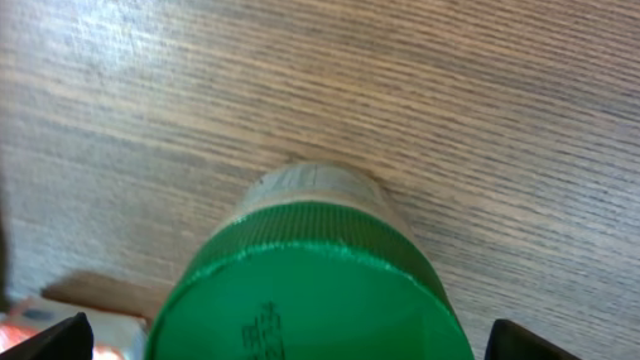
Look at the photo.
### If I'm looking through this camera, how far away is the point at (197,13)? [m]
0.142 m.

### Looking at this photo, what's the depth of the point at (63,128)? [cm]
15.2 cm.

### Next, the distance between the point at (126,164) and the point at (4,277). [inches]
3.1 in.

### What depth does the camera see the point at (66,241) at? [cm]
16.2 cm.

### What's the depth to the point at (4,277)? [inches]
6.5 in.

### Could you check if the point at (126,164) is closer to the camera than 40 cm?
Yes.

